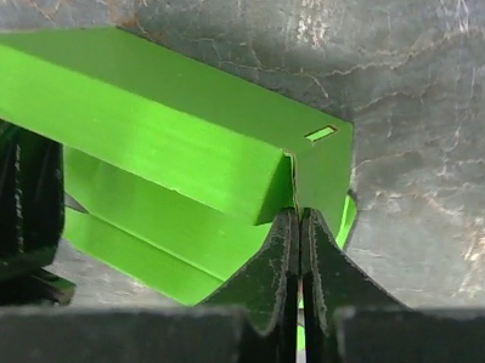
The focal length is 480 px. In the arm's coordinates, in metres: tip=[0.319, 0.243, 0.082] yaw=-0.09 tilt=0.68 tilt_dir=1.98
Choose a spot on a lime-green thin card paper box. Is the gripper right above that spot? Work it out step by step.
Lime-green thin card paper box: at (185, 156)
Going straight down, the gripper lands at: (330, 187)
Offset right in the image ≈ -0.030 m
Offset up in the image ≈ 0.022 m
Image right, in the arm's axes = (cos(yaw), sin(yaw)) = (cos(-0.09), sin(-0.09)) = (0.996, -0.090)
Image up, in the arm's axes = (-sin(yaw), cos(yaw)) = (0.090, 0.996)
Move = offset right * image right + offset up * image up = -0.030 * (0.996, -0.090) + 0.022 * (0.090, 0.996) = (-0.028, 0.025) m
Goal = tip + move = (0.319, 0.243) + (-0.028, 0.025) = (0.291, 0.268) m
Distance to move = sqrt((-0.028)^2 + 0.025^2) = 0.038 m
Lined up (within 0.02 m)? 0.038 >= 0.02, so no
